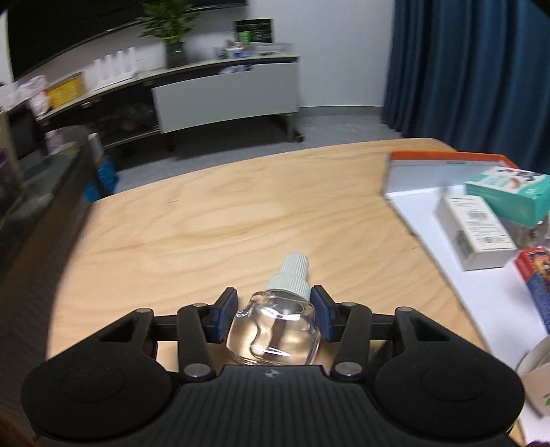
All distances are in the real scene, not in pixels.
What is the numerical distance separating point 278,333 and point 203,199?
177 millimetres

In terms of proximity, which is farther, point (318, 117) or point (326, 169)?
point (318, 117)

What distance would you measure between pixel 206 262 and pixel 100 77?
1.39m

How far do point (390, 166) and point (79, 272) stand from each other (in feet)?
1.01

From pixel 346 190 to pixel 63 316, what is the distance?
291 millimetres

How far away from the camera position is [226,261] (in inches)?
7.58

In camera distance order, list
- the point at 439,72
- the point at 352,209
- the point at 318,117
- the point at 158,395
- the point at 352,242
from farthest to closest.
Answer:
the point at 318,117, the point at 439,72, the point at 352,209, the point at 352,242, the point at 158,395

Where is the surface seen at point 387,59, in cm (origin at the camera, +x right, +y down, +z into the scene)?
(76.4, -117.8, 130.1)

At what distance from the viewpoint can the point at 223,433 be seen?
0.128 ft

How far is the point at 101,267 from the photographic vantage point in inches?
7.41

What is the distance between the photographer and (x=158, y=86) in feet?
2.85

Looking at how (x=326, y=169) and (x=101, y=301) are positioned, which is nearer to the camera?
(x=101, y=301)

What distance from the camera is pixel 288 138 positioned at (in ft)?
4.00

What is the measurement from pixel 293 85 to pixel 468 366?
1.14 m

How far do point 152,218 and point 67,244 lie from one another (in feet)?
0.32

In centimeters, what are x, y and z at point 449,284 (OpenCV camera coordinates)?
(13.9, 3.9, 16.6)

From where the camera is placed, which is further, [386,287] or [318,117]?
[318,117]

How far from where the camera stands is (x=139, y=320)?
84mm

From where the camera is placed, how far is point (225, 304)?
0.381ft

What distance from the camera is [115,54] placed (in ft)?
2.88

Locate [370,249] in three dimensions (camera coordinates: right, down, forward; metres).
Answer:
(0.077, 0.012, 0.197)

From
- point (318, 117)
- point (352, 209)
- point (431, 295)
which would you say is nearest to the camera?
point (431, 295)

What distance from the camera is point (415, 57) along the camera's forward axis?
1.01 metres
